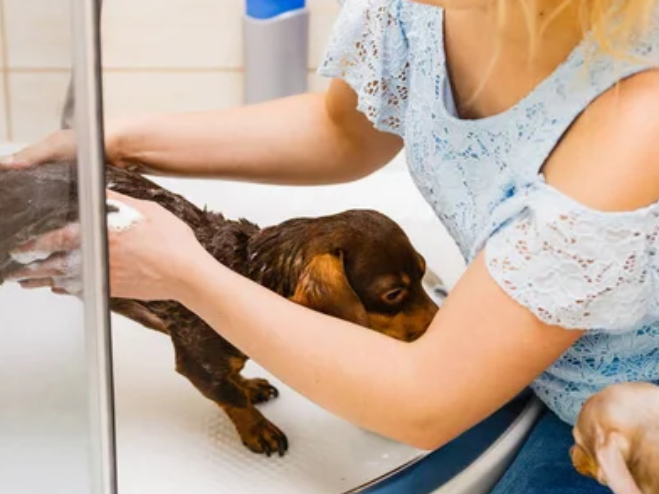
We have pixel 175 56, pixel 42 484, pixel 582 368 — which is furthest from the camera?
pixel 175 56

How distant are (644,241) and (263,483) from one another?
435mm

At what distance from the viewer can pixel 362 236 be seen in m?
1.20

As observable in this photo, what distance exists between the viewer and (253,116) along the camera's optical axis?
1.41 meters

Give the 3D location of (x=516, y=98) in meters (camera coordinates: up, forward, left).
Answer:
(0.13, 1.11, -0.16)

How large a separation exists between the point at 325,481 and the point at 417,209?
520 mm

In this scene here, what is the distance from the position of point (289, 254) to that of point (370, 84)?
0.65ft

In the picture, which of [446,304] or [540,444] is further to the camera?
[540,444]

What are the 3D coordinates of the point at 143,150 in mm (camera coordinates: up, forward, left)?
(102, 1351, 196)

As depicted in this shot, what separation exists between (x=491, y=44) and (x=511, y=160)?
0.41ft

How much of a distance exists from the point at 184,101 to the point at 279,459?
88 cm

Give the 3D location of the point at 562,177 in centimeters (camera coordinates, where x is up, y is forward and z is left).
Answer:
(5, 100, -18)

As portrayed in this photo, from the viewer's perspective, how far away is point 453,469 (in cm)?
119

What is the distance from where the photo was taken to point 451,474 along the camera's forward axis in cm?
119

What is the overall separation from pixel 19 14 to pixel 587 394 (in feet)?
2.03

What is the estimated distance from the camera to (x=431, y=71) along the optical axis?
3.90 feet

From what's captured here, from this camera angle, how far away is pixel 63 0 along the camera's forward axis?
32.6 inches

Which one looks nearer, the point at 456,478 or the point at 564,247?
the point at 564,247

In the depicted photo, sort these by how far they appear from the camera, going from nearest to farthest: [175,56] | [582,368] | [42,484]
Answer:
[42,484]
[582,368]
[175,56]

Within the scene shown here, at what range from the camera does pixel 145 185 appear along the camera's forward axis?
1.24 meters

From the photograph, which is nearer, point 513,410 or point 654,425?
point 654,425

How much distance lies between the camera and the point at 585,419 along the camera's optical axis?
1.06 metres

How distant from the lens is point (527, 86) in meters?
1.10
